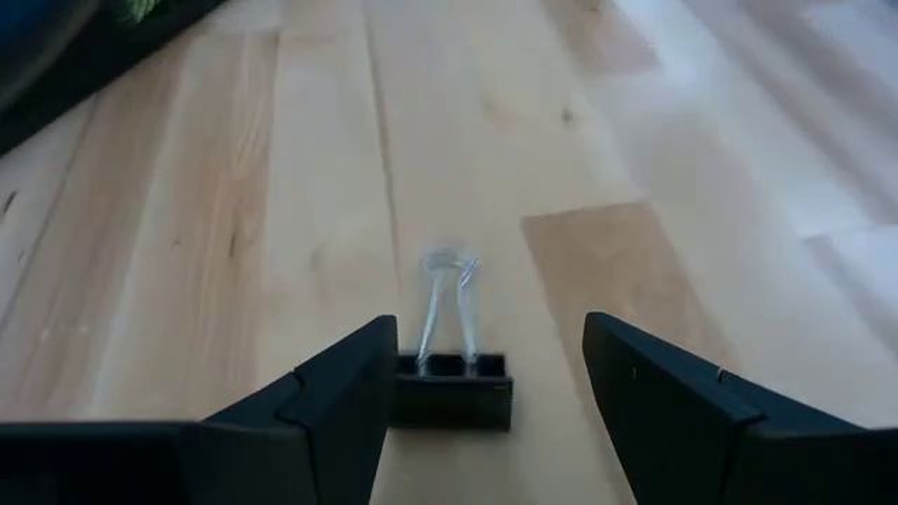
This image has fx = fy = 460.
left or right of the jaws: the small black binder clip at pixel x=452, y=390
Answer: left
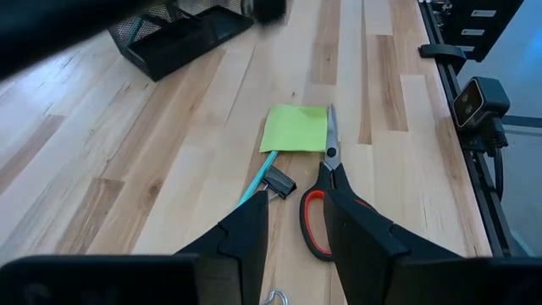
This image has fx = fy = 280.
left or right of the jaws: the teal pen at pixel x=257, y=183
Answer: left
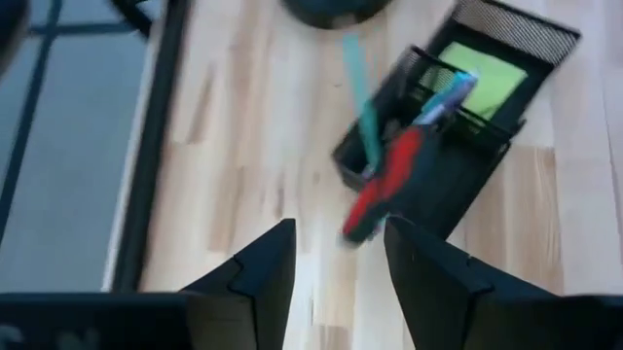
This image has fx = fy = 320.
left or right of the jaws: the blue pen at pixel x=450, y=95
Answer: right
